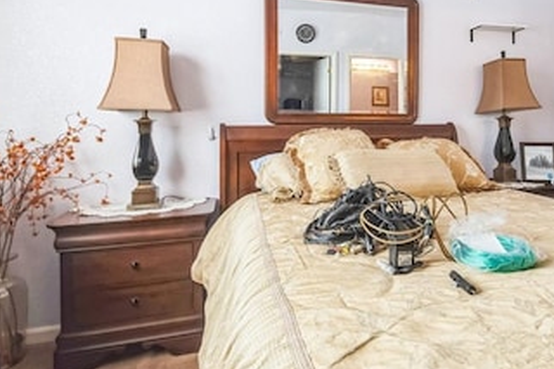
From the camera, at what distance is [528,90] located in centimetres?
253

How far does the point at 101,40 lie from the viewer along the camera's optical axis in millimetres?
2515

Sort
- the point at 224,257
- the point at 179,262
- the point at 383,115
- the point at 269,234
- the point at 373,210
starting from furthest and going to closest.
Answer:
the point at 383,115, the point at 179,262, the point at 224,257, the point at 269,234, the point at 373,210

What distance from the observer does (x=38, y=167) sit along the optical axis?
2.48m

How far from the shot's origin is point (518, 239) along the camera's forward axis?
44.3 inches

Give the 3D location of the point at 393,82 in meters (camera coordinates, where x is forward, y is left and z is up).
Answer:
(2.71, -0.77, 0.67)

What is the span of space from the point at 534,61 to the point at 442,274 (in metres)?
2.59

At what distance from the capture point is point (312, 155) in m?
2.21

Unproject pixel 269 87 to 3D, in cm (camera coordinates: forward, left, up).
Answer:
(261, 2, 58)

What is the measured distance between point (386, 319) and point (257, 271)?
0.47 metres

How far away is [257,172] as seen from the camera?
2470 mm

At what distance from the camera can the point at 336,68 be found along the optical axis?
2.67 metres

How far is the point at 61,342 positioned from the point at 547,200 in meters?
2.33

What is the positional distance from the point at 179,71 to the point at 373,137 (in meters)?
1.19

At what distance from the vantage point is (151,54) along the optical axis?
2.29m

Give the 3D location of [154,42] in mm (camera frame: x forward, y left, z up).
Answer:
(2296, 571, 716)

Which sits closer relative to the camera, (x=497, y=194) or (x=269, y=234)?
(x=269, y=234)

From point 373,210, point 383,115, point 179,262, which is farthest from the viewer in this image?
point 383,115

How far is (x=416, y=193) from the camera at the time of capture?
200 centimetres

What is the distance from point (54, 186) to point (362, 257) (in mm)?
1918

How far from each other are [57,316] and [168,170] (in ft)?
3.03

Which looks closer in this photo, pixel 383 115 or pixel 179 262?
pixel 179 262

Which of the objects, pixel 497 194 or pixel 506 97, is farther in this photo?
pixel 506 97
